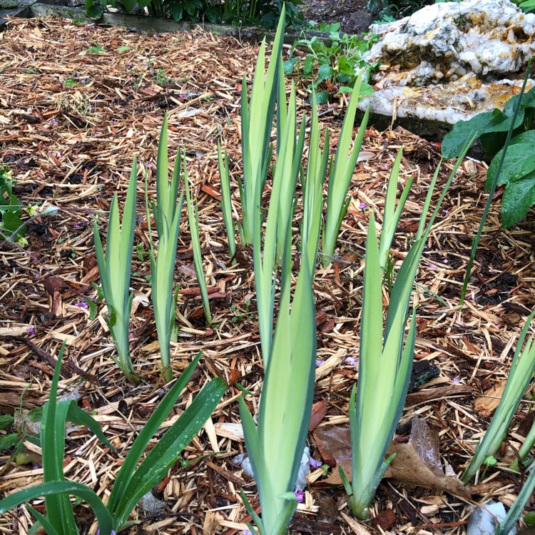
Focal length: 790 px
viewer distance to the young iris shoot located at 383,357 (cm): 64.5
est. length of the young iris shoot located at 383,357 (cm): 31.9
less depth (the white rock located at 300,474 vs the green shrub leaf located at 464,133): white rock
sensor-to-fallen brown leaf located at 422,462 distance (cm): 75.3
